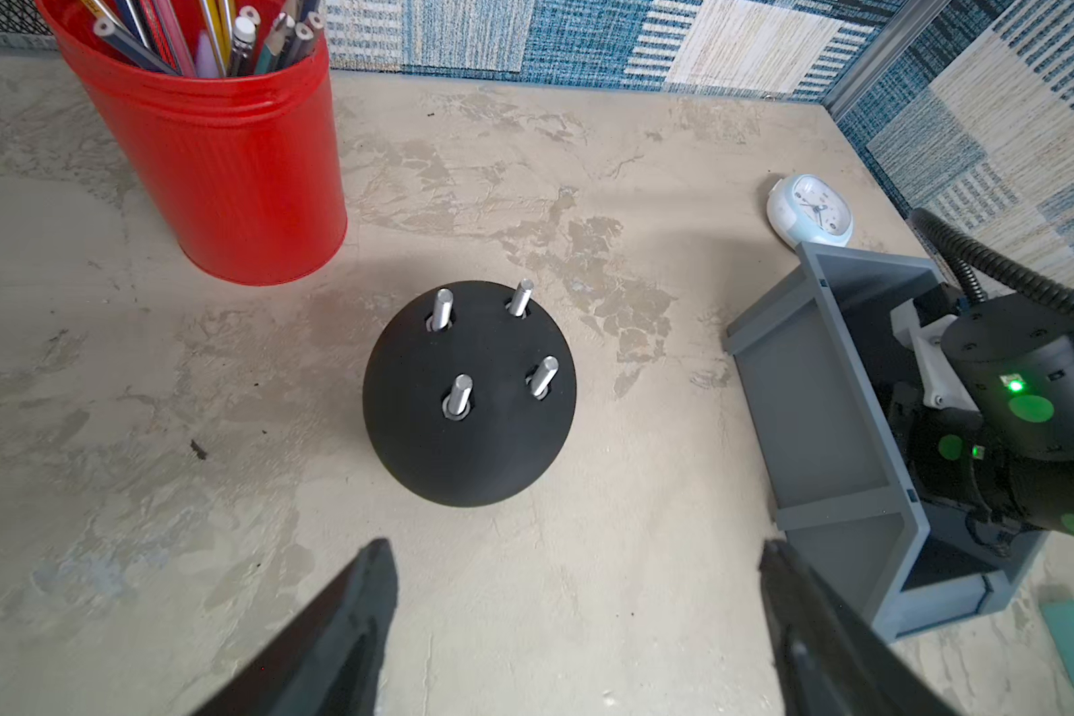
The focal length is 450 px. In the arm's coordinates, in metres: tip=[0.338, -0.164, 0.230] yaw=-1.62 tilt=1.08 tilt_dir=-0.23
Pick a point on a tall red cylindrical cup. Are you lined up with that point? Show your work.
Tall red cylindrical cup: at (228, 146)
Going straight down, the gripper lands at: (465, 605)
Gap right in the picture ≈ -0.150 m
Gap up in the picture ≈ 0.173 m
Picture right, in the arm's axes = (cos(yaw), sin(yaw)) = (cos(-1.62), sin(-1.62)) = (-0.049, -0.999)
Picture up, in the arm's axes = (-sin(yaw), cos(yaw)) = (0.999, -0.049)
Move = gap right × picture right + gap up × picture up = -0.150 × (-0.049, -0.999) + 0.173 × (0.999, -0.049) = (0.180, 0.141) m
Goal = tip + move = (0.338, -0.164) + (0.180, 0.141) = (0.518, -0.023) m
Length of the move = √(0.180² + 0.141²) = 0.229 m
Lined up (within 0.02 m)? 0.229 ≥ 0.02, so no
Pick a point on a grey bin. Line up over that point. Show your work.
Grey bin: at (813, 348)
Going straight down, the gripper lands at: (465, 605)
Gap right in the picture ≈ 0.225 m
Gap up in the picture ≈ 0.151 m
Picture right, in the arm's axes = (cos(yaw), sin(yaw)) = (cos(-1.62), sin(-1.62)) = (-0.049, -0.999)
Picture up, in the arm's axes = (-sin(yaw), cos(yaw)) = (0.999, -0.049)
Move = gap right × picture right + gap up × picture up = 0.225 × (-0.049, -0.999) + 0.151 × (0.999, -0.049) = (0.140, -0.232) m
Goal = tip + move = (0.338, -0.164) + (0.140, -0.232) = (0.478, -0.396) m
Length of the move = √(0.140² + (-0.232)²) = 0.271 m
Lined up already (within 0.02 m)? 0.271 ≥ 0.02, so no
